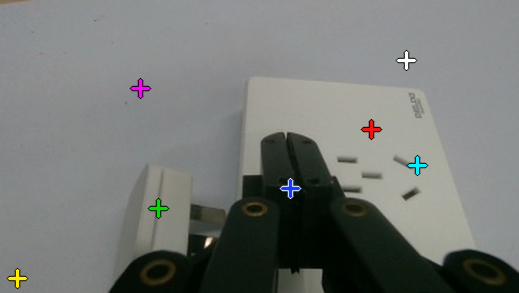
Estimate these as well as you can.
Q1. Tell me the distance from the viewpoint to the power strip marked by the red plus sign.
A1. 0.133 m

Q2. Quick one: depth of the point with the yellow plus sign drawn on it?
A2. 0.116 m

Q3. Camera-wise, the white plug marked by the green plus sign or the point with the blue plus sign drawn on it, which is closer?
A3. The point with the blue plus sign drawn on it

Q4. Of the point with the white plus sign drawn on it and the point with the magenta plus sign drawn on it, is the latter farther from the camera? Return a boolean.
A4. False

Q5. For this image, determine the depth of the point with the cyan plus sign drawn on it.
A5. 0.126 m

